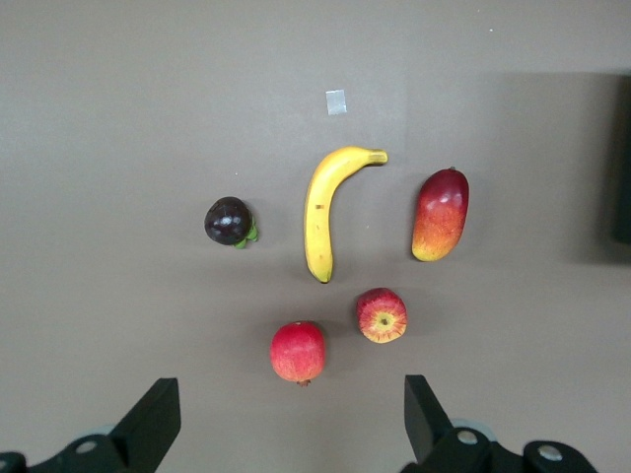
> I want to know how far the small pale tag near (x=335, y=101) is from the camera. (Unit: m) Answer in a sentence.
I'd say 0.499m.
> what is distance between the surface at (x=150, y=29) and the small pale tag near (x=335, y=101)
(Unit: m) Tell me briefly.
Close to 0.256m.
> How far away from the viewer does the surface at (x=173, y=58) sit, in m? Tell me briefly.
0.493m from the camera.
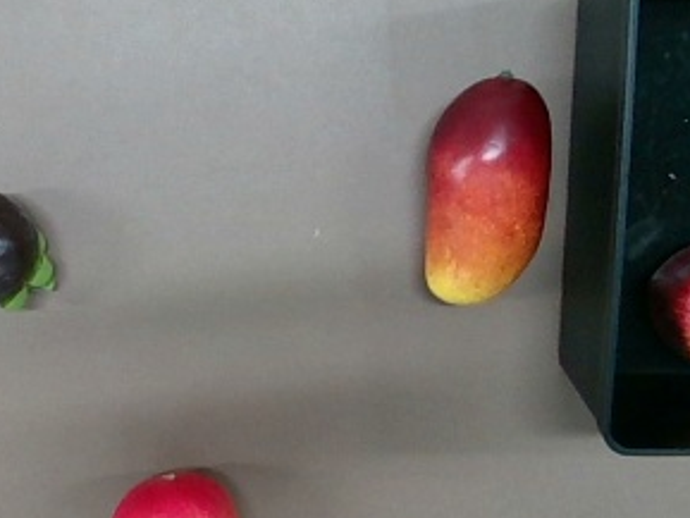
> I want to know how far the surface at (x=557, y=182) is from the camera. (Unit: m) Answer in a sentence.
I'd say 0.539m.
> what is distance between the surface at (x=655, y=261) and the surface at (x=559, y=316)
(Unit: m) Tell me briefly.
Close to 0.061m.
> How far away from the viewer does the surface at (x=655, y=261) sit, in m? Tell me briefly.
0.552m from the camera.
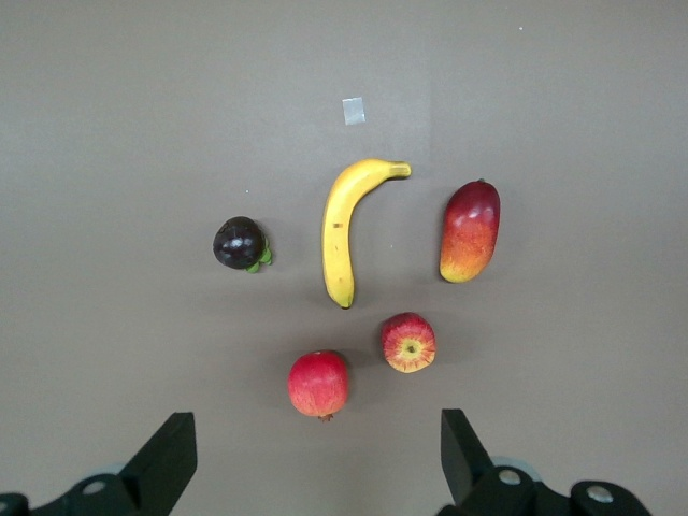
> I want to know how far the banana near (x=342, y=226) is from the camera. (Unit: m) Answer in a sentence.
I'd say 0.487m.
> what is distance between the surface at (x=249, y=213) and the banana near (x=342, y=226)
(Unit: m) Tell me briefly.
Close to 0.124m.
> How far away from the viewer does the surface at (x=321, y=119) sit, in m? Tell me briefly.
0.502m from the camera.
